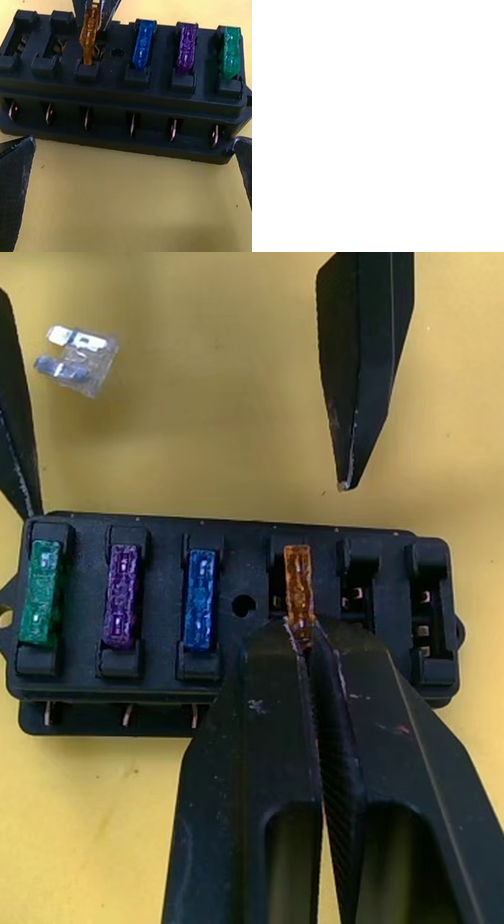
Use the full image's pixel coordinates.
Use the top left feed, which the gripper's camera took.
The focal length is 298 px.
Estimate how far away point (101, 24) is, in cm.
10.6
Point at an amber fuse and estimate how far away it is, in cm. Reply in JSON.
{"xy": [90, 34], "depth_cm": 10.2}
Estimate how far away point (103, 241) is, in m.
0.102
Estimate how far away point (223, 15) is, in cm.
16.4
